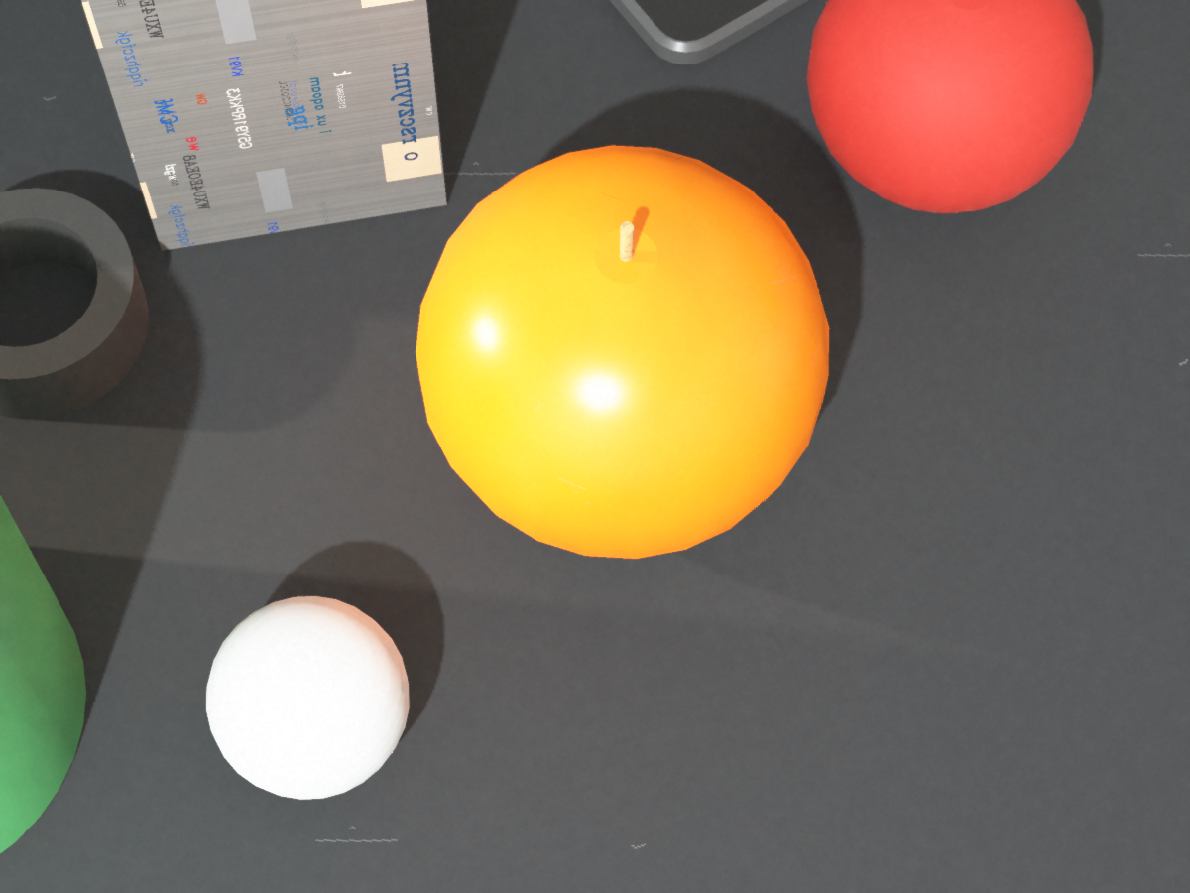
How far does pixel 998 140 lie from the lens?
487 millimetres

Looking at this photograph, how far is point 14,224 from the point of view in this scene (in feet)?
1.663

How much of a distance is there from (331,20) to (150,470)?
0.108 metres

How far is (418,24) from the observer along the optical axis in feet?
1.529

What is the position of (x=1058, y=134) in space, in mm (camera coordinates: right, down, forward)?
(99, -67, 495)

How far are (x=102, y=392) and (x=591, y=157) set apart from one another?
127 mm

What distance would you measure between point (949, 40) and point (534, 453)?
5.09 inches

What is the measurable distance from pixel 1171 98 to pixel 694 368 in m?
0.175

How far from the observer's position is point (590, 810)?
0.468 m

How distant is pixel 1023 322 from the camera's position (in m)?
0.517

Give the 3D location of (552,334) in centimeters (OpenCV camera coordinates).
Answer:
(-0.8, -2.1, 43.2)

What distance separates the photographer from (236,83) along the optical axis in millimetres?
472

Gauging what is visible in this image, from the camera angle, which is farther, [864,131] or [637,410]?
[864,131]

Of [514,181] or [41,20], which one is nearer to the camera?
[514,181]

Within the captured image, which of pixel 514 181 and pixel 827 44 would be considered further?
pixel 827 44

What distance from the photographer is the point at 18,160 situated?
534 millimetres

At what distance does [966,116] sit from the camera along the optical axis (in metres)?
0.484
